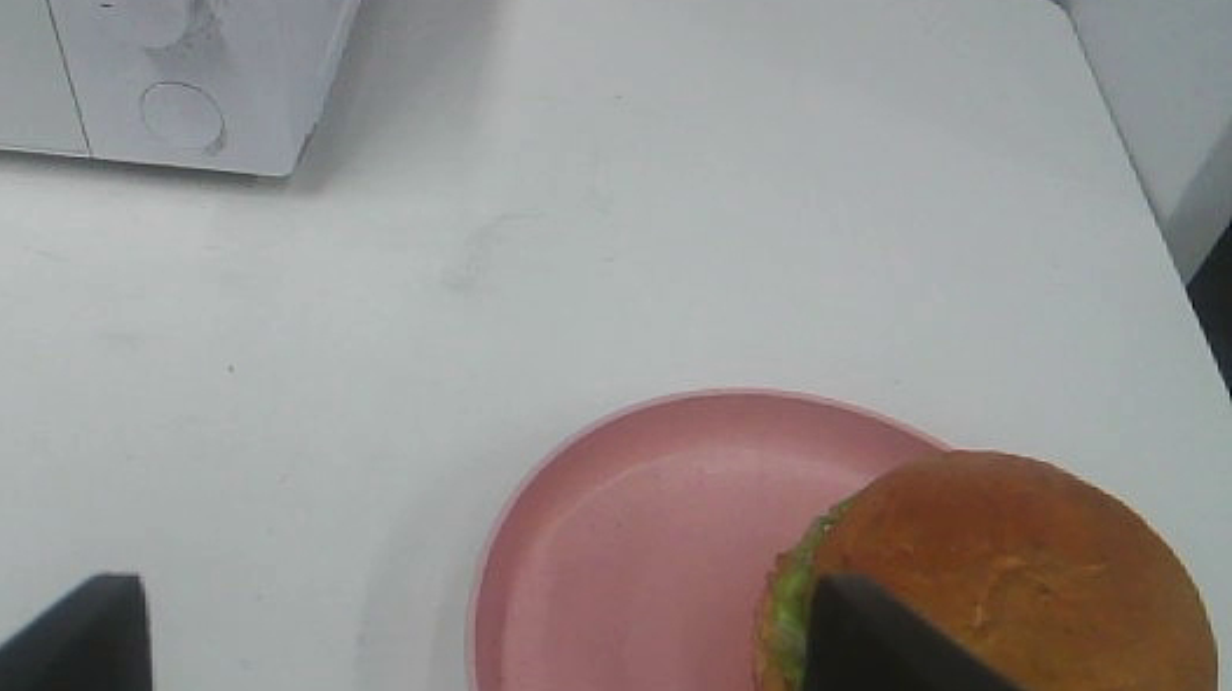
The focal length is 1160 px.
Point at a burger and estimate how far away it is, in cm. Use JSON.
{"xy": [1010, 553], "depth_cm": 30.0}
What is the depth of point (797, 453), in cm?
43.4
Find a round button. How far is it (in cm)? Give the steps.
Location: (183, 115)
Edges: (141, 117), (221, 117)
Size in the image = 221 − 141 = 80 px
Real size ≈ 3.6 cm
Distance = focal length × real size ÷ size in the image = 1160 × 3.6 ÷ 80 = 52.2 cm
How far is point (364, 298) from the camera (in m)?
0.499
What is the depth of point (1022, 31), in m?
0.651
